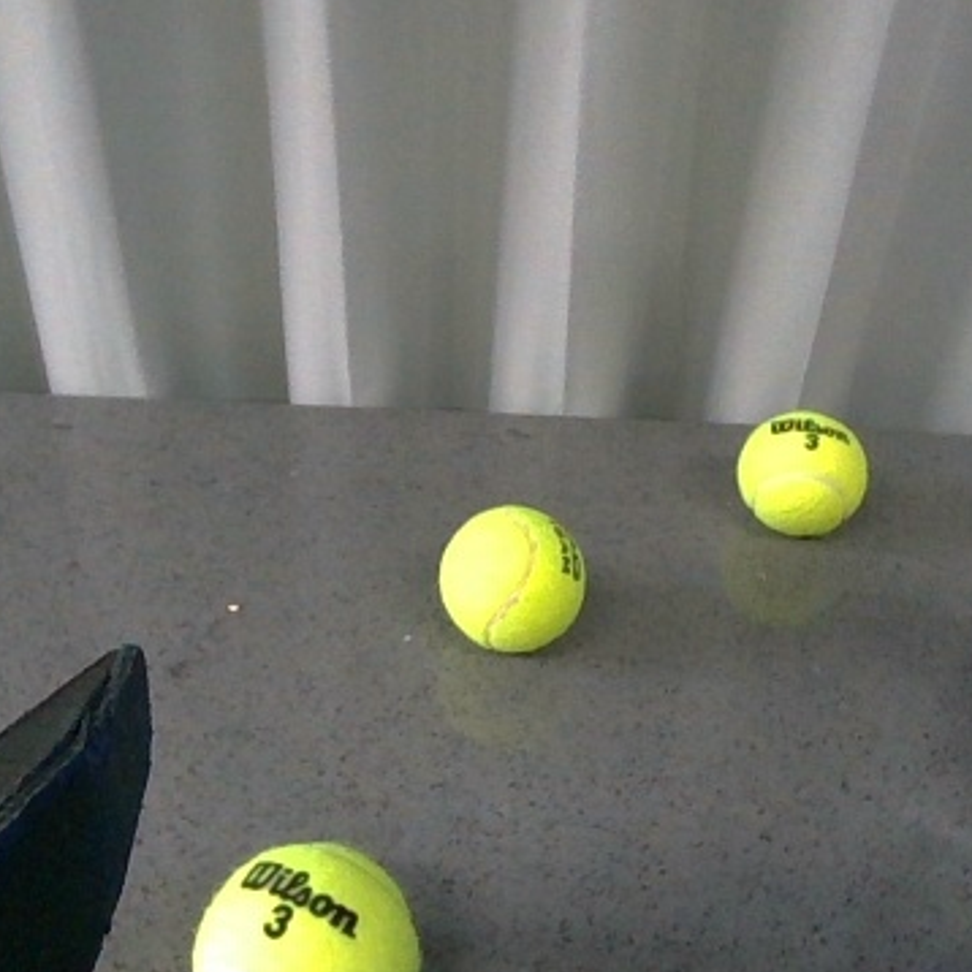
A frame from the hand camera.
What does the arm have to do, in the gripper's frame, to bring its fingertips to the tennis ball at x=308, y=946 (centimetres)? 5.9cm to the left; 20.3cm down; 12.1cm forward
